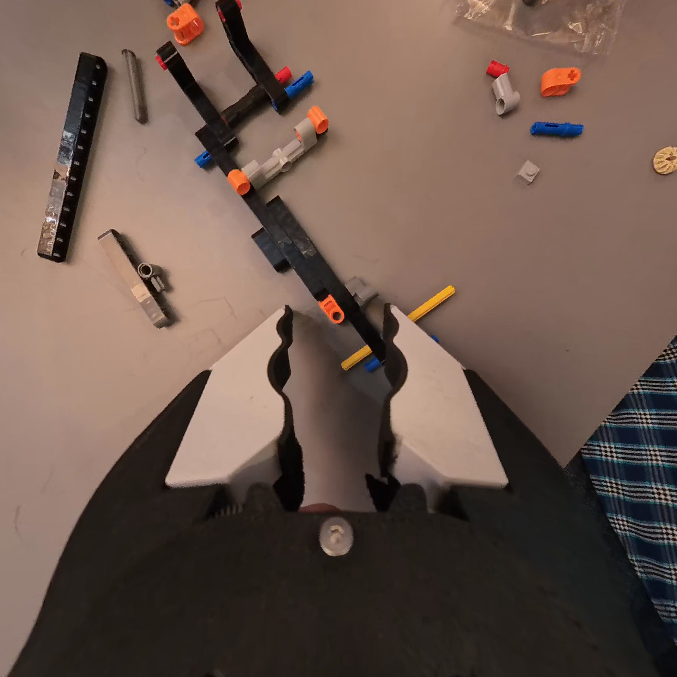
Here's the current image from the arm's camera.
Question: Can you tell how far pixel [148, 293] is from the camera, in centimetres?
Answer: Its depth is about 14.6 cm.

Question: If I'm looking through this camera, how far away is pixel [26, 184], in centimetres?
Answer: Looks like 14.8 cm.

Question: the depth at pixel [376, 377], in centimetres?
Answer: Estimated at 15.7 cm.

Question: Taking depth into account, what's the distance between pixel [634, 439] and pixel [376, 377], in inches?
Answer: Roughly 6.1 in.

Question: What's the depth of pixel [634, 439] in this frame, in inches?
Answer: Approximately 6.5 in.

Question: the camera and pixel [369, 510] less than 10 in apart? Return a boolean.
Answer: True

